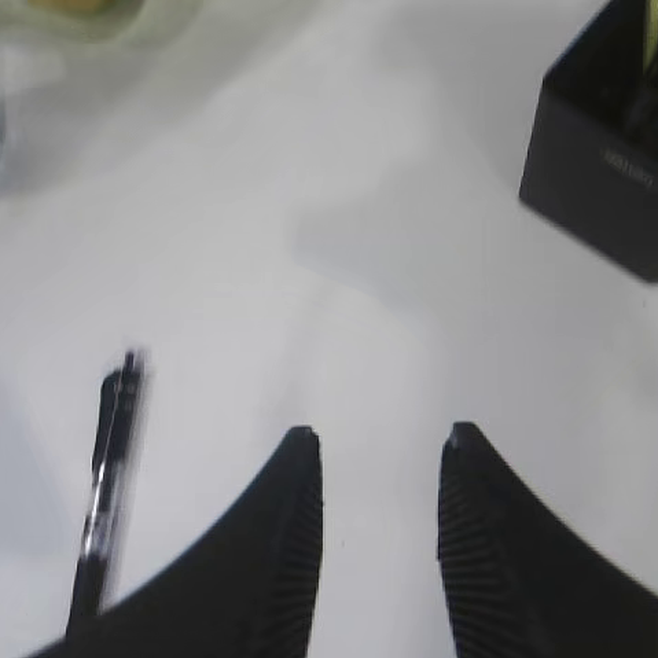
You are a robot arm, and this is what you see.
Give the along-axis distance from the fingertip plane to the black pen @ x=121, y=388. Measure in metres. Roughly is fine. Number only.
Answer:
0.17
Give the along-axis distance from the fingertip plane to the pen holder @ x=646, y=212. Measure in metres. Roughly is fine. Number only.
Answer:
0.13
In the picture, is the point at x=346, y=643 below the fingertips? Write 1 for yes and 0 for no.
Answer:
1
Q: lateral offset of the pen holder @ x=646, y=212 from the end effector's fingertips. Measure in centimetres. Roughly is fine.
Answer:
10 to the right
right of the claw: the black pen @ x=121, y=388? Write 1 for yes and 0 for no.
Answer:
0
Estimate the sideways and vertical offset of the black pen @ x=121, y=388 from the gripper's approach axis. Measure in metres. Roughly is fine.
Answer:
0.11 to the left / 0.09 down
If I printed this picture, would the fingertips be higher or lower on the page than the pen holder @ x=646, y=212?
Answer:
lower
